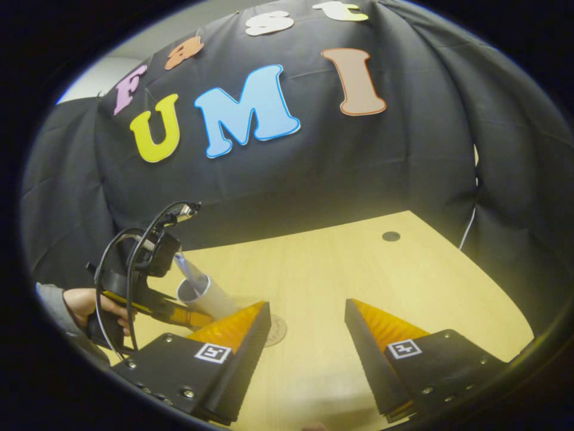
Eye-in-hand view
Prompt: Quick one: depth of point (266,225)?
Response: About 27.9 inches

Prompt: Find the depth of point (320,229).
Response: About 26.3 inches

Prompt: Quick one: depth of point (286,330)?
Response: About 12.1 inches

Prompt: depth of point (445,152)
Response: About 18.1 inches

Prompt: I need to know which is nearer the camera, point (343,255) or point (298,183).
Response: Point (343,255)

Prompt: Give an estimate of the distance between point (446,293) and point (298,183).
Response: About 21.5 inches

